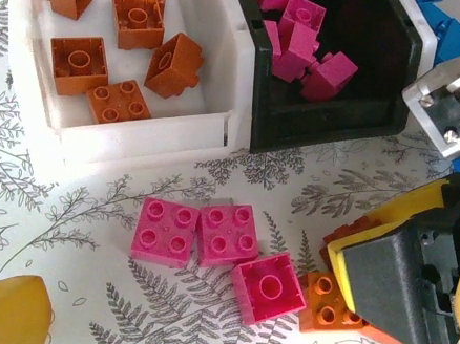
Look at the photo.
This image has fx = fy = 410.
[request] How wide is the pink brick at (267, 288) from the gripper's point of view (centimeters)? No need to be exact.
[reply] Roughly 3 cm.
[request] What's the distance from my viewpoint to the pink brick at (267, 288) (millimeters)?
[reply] Roughly 227 mm.
